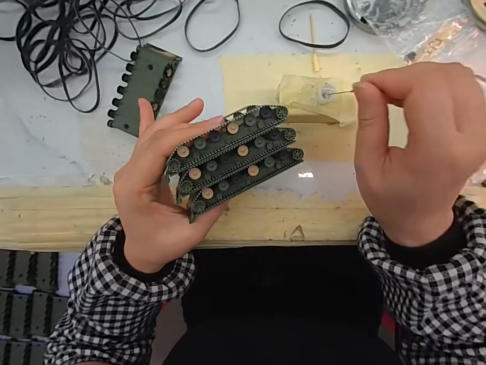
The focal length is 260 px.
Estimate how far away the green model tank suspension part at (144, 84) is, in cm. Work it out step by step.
Endpoints: (159, 48), (123, 131)
Physical size ≈ 9.5 cm
Size in pixels = √((159 − 123)² + (131 − 48)²) = 90 px
Distance from the camera = focal length × physical size ÷ size in pixels = 260 × 9.5 ÷ 90 = 27.4 cm
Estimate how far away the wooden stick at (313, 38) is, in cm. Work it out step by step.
Endpoints: (309, 15), (316, 72)
Physical size ≈ 5.9 cm
Size in pixels = √((316 − 309)² + (72 − 15)²) = 57 px
Distance from the camera = focal length × physical size ÷ size in pixels = 260 × 5.9 ÷ 57 = 26.9 cm
